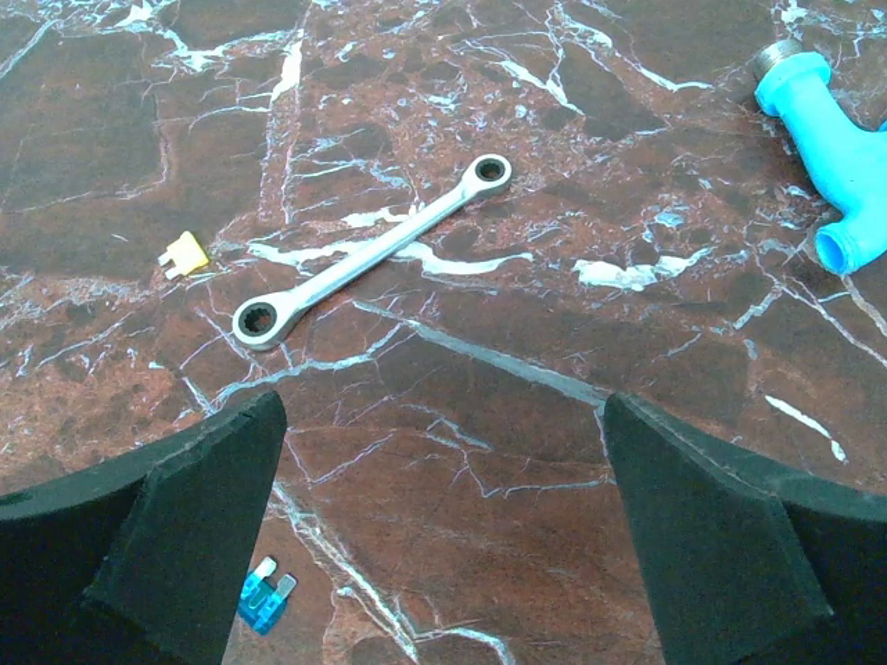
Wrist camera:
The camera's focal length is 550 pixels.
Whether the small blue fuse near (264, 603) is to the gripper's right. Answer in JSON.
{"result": false}
